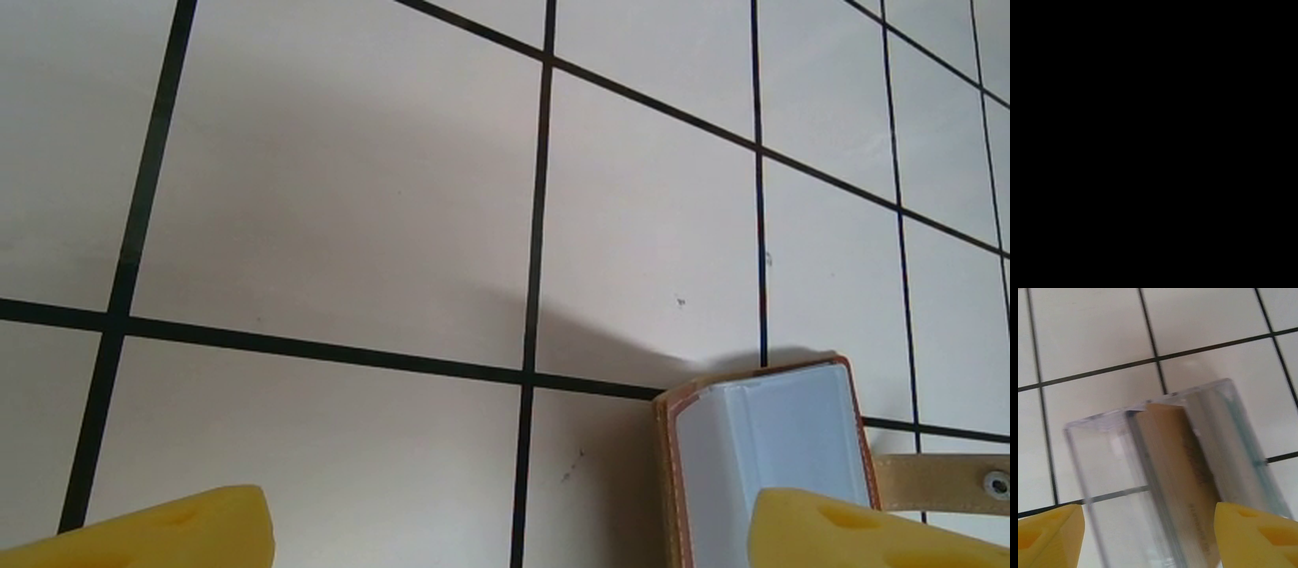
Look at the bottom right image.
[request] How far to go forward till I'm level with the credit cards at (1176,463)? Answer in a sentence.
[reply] The fingertips would draw even with the credit cards at (1176,463) after a forward move of 28 millimetres.
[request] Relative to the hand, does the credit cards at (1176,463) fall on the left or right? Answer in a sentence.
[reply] In the photo, the credit cards at (1176,463) is found to the right of the gripper.
